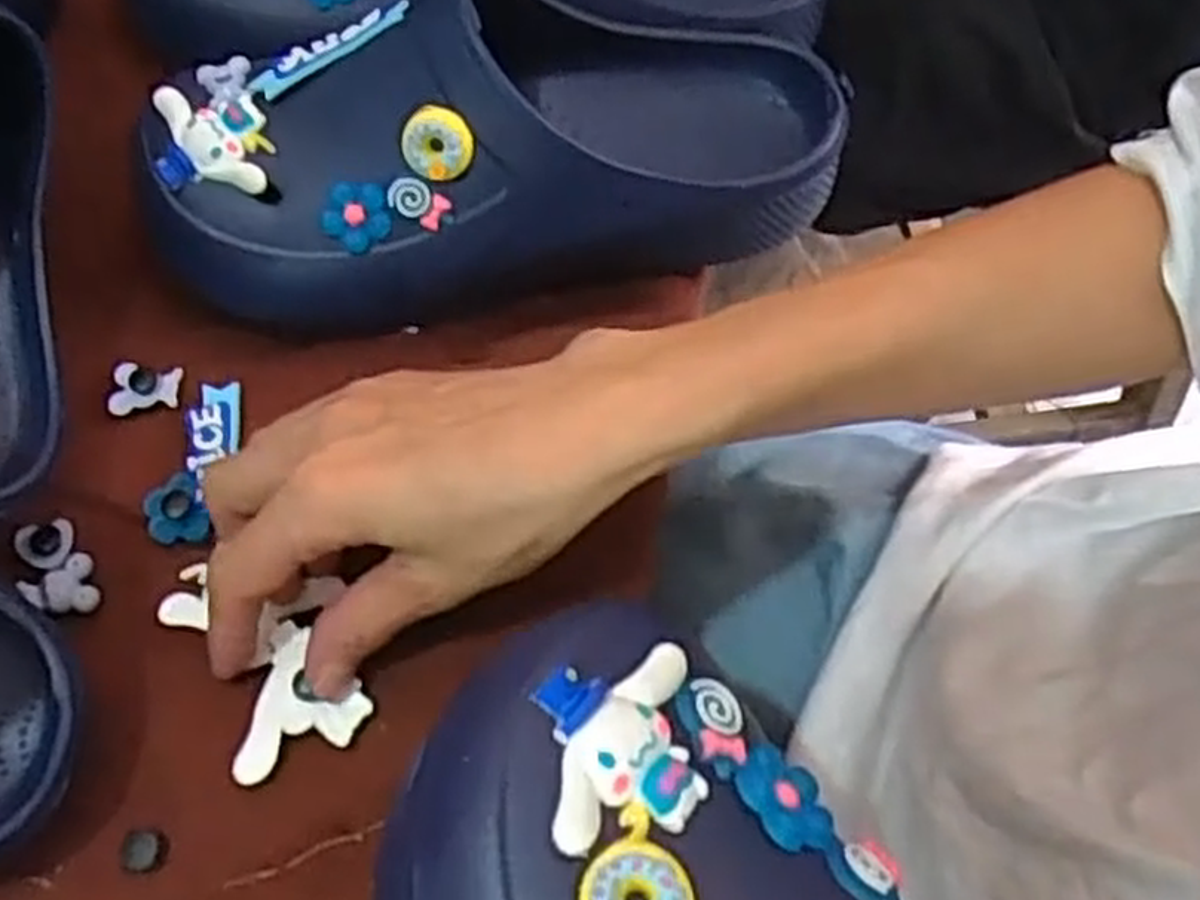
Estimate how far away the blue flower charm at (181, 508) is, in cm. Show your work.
Endpoints: (177, 471), (177, 546)
Real span ~ 2.5 cm
Span in pixels = 546 - 471 = 75 px
Focal length ~ 1160 px
Distance from the camera = focal length * real span / span in pixels = 1160 * 2.5 / 75 = 38.7 cm
